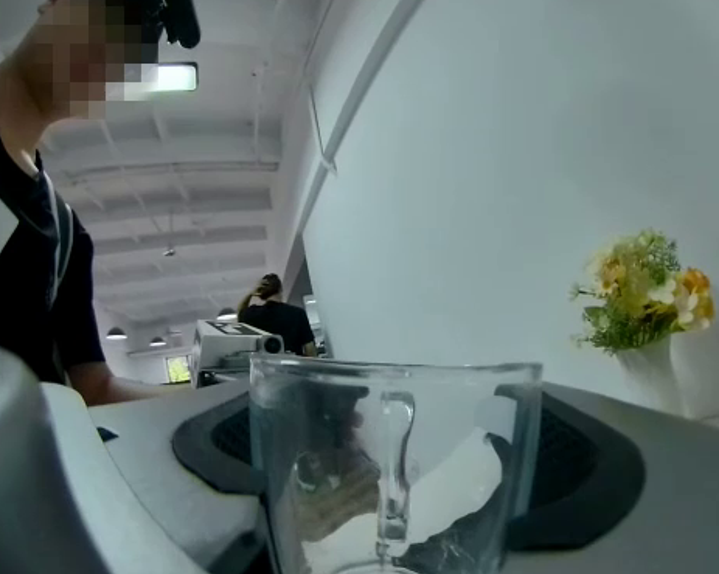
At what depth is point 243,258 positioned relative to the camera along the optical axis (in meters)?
5.360

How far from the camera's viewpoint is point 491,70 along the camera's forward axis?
365mm

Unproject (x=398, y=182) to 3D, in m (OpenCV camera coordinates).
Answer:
(0.133, -0.375, 0.778)

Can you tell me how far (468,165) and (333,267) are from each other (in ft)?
3.662

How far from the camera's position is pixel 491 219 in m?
0.481

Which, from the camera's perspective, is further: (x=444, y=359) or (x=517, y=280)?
(x=444, y=359)

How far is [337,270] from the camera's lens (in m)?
1.445

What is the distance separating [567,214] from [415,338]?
64.0 cm

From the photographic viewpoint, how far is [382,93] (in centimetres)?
76.0

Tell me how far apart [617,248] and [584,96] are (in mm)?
331

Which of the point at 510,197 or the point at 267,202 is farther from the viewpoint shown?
the point at 267,202

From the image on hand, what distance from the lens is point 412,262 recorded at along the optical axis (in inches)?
31.02

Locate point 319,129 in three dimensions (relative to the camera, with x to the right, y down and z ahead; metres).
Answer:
(-0.283, -0.964, 1.273)

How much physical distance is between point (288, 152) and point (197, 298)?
5.274 meters

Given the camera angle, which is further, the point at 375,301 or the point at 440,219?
the point at 375,301

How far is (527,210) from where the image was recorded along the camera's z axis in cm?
39.7

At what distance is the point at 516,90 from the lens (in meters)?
0.334

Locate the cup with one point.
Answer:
[392, 477]
